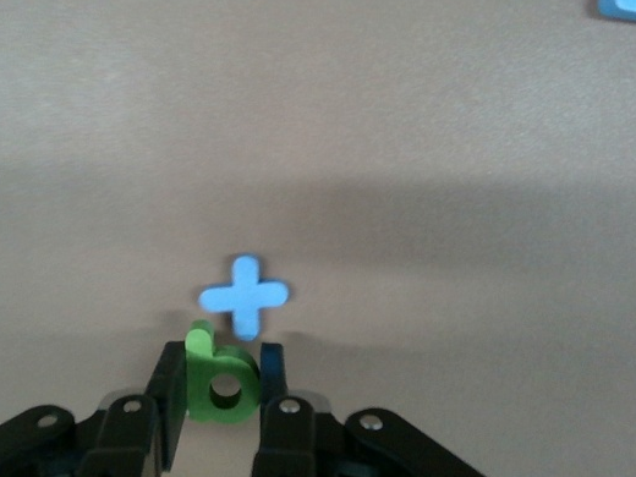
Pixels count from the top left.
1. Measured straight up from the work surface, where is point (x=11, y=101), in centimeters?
0.0 centimeters
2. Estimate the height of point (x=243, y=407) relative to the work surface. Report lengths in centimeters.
1.7 centimeters
